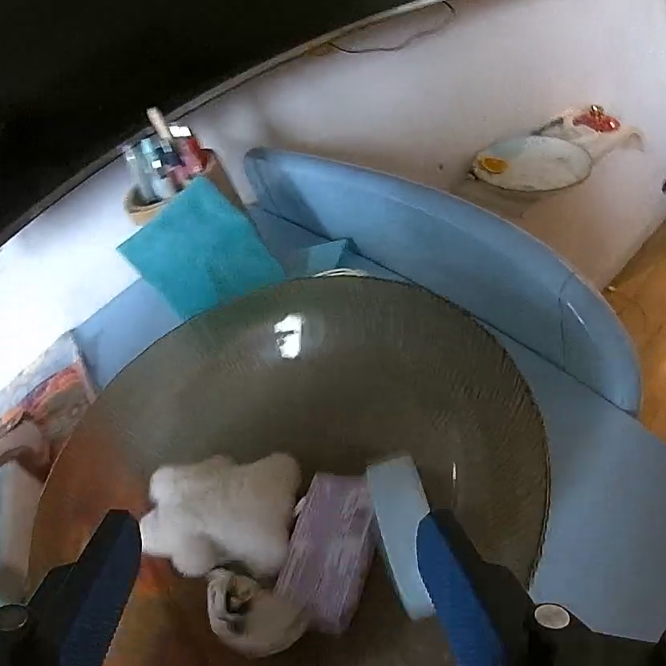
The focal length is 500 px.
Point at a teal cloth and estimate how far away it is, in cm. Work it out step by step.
Position in the image: (200, 253)
Endpoints: (162, 296), (249, 220)
Size in pixels = sqrt((249 - 162)**2 + (296 - 220)**2) = 116 px
Physical size ~ 9.4 cm
Depth = focal length * physical size / size in pixels = 500 * 9.4 / 116 = 40.5 cm
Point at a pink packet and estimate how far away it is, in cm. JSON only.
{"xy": [330, 550], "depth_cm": 24.0}
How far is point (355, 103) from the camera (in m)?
0.570
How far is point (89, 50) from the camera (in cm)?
32.3
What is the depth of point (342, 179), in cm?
36.7
